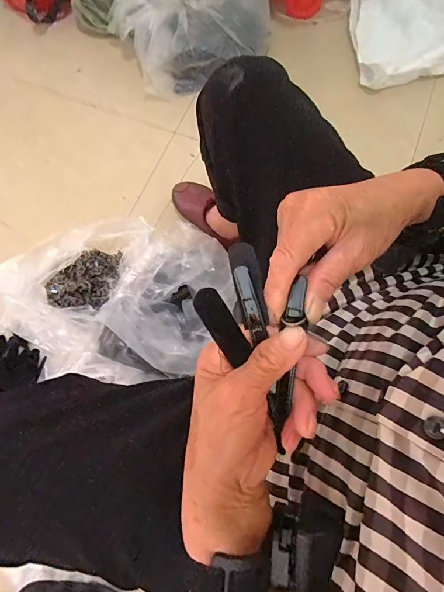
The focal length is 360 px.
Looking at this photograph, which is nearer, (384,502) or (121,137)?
(384,502)

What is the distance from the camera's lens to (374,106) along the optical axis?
3.179 feet

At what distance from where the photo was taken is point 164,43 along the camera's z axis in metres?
0.870

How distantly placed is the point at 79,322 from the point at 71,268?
144 millimetres

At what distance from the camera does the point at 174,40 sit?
898 mm

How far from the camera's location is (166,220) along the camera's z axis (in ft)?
2.859

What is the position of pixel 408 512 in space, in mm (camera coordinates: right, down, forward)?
(92, 104, 180)

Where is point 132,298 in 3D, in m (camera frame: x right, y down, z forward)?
(-0.153, 0.001, 0.642)

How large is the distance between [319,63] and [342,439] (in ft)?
3.451

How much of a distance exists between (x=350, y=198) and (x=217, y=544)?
21.9cm

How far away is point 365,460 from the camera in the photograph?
23.4cm

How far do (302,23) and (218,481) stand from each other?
1186mm

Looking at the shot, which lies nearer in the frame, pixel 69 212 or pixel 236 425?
pixel 236 425

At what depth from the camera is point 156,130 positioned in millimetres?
941

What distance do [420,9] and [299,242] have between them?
120.8 centimetres

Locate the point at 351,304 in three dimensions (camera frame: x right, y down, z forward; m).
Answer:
(0.126, 0.007, 0.342)

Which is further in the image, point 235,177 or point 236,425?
point 235,177

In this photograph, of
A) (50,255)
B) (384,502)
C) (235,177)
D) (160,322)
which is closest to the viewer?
(384,502)

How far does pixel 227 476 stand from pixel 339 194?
180 mm

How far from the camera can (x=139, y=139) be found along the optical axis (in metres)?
0.952

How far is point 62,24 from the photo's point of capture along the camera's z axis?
1.008 m

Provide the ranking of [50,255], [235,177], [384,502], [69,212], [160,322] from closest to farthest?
[384,502] → [235,177] → [160,322] → [50,255] → [69,212]

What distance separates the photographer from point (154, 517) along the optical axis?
360mm
